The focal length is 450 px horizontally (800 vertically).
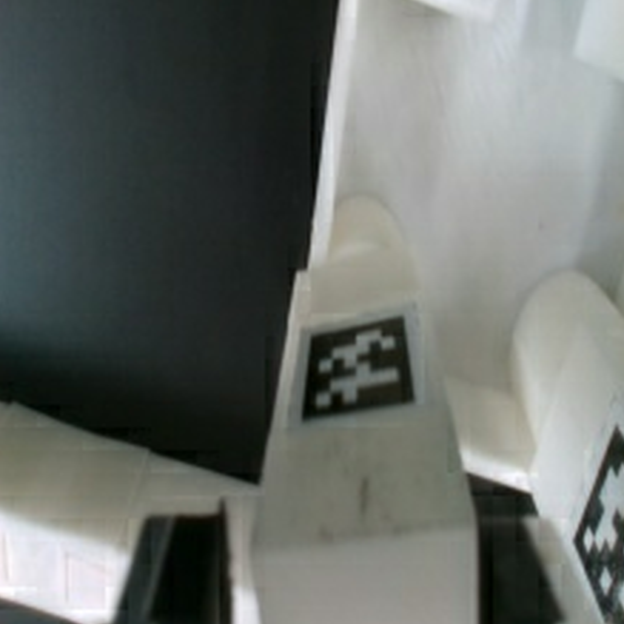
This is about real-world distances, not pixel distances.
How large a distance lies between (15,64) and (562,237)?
171 mm

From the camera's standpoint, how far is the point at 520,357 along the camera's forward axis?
14.5cm

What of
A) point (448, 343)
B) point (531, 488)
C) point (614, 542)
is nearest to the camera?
point (614, 542)

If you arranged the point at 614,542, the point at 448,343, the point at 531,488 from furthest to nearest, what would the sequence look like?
the point at 448,343, the point at 531,488, the point at 614,542

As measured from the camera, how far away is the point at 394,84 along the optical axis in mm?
132

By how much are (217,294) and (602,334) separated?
116 millimetres

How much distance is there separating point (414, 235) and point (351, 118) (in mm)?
29

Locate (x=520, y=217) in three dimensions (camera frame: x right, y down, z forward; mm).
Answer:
(64, -16, 140)

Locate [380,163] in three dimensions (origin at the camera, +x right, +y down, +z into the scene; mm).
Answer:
(21, -26, 137)

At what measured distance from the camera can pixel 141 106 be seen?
138mm

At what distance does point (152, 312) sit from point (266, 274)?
4.0cm

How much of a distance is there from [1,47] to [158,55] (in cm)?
4.8

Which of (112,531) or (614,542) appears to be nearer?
(614,542)

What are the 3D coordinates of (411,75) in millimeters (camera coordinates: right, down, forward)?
(29, -39, 131)

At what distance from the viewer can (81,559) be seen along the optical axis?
0.465ft

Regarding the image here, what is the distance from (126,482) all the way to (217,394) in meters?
0.035

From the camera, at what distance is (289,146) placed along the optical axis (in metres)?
0.139

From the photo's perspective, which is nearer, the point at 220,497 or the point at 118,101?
the point at 118,101

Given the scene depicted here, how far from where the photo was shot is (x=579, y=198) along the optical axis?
13.7 centimetres

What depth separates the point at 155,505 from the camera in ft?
0.502

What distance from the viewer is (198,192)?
14.4cm

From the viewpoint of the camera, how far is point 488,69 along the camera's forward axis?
0.426 ft

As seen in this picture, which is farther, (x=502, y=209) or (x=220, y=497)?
(x=220, y=497)
